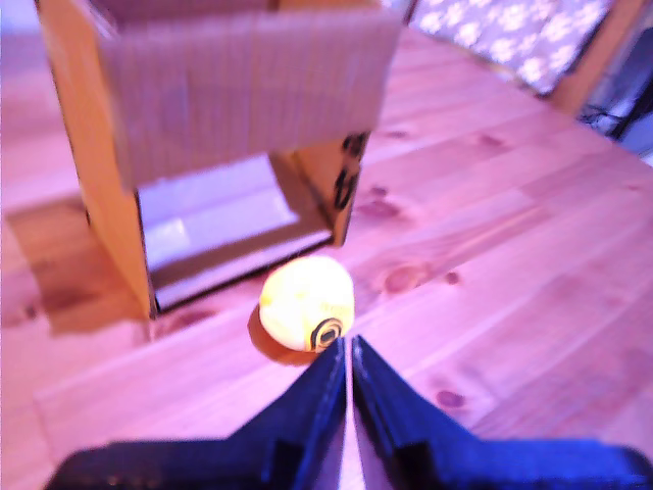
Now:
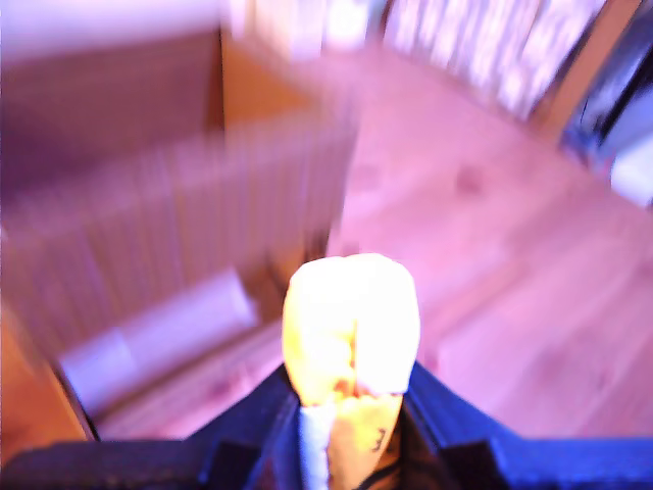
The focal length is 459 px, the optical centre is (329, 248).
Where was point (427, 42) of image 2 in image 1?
[450, 26]
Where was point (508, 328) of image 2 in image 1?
[527, 255]
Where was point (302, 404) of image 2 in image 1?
moved
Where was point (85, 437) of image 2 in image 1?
[146, 286]
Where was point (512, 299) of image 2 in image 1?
[531, 233]
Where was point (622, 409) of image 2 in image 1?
[634, 327]
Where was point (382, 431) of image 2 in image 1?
moved
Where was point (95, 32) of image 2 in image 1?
out of view
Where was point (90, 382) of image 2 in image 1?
[149, 249]
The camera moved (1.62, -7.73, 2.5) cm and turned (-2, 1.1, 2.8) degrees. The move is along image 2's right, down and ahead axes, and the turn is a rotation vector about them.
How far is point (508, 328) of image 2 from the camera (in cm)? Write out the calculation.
Same point in image 1: (527, 255)
Lens distortion: small
Corrected for the turn = (527, 255) rotated by (2, -1.1, -2.8) degrees = (516, 230)
Disparity in y = 230 - 328 = -98 px
Pixels from centre = 230 - 248 = -18 px
Depth = (focal length × move down - pixels from centre × move ahead) / disparity = (459 × (-7.73) - (-18) × 2.5) / (-98) = (-3548.07 - (-45)) / (-98) = -3503.07 / (-98) = 35.7 cm
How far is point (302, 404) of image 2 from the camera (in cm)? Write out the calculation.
Same point in image 1: it moved, so can't triangulate
Estimated depth ≈ 9.4 cm
